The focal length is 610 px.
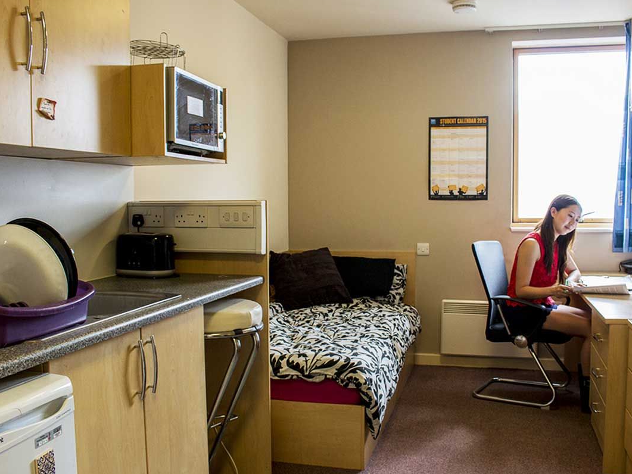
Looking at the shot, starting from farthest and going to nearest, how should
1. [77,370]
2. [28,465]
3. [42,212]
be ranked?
[42,212]
[77,370]
[28,465]

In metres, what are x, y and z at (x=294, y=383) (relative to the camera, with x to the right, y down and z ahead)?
(-0.10, 0.66, 2.76)

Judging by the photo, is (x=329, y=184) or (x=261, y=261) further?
(x=329, y=184)

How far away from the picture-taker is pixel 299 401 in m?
2.76

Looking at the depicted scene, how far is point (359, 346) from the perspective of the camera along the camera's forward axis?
2930 mm

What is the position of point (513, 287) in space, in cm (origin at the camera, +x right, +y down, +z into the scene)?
(120, 31, 370)

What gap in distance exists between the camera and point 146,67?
2153 millimetres

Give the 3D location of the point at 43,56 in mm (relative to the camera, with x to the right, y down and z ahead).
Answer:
(-754, -499, 1720)

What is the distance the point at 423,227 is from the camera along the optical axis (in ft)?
14.8

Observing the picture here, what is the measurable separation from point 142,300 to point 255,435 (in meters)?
0.91

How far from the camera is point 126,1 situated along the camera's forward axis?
2.14m

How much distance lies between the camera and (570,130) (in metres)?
4.38

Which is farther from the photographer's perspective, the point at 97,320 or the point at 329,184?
the point at 329,184

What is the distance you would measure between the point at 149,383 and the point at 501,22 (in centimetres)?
345

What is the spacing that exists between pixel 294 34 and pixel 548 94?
189 cm

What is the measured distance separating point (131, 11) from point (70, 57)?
0.90 meters

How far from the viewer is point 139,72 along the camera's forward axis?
7.09 ft

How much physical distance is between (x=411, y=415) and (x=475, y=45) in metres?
2.60

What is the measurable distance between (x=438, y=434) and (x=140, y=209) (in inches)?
74.7

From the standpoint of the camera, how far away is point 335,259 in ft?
14.5

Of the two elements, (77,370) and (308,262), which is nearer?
(77,370)

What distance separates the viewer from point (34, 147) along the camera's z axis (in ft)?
5.68

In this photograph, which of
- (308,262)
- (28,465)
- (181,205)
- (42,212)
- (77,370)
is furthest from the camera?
(308,262)
